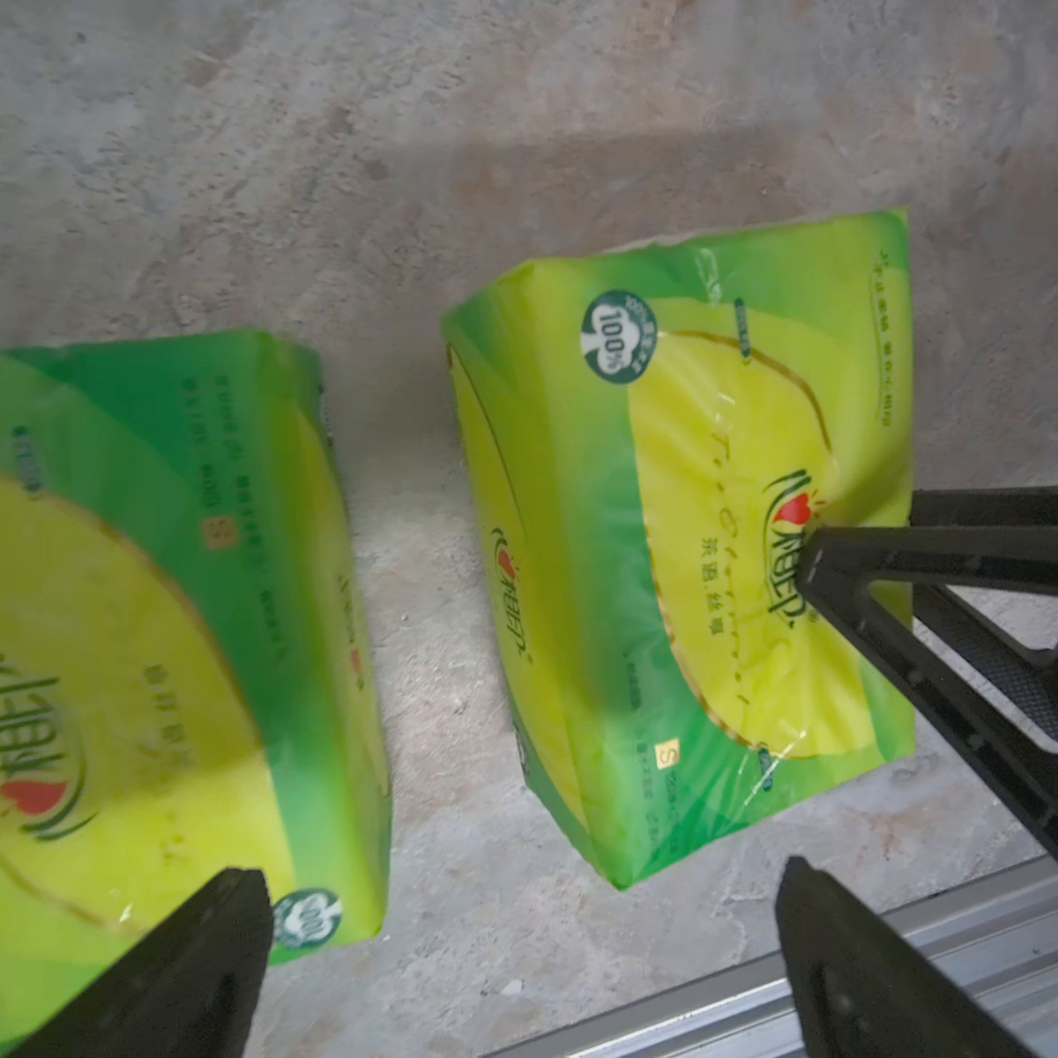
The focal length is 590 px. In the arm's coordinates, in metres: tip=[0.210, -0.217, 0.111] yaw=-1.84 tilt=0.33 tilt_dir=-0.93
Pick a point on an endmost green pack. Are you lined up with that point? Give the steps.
Endmost green pack: pixel (683, 387)
Spot straight below the gripper: (465, 656)
Gap right in the picture ≈ 0.041 m
Gap up in the picture ≈ 0.076 m
Picture right, in the arm's axes = (cos(yaw), sin(yaw)) = (cos(-1.84), sin(-1.84)) = (-0.266, -0.964)
Picture up, in the arm's axes = (-sin(yaw), cos(yaw)) = (0.964, -0.266)
Move = gap right × picture right + gap up × picture up = 0.041 × (-0.266, -0.964) + 0.076 × (0.964, -0.266) = (0.062, -0.060) m
New position = tip + move = (0.210, -0.217) + (0.062, -0.060) = (0.272, -0.277) m
Distance to move = √(0.062² + (-0.060)²) = 0.086 m
Lined up (within 0.02 m)? 0.086 ≥ 0.02, so no
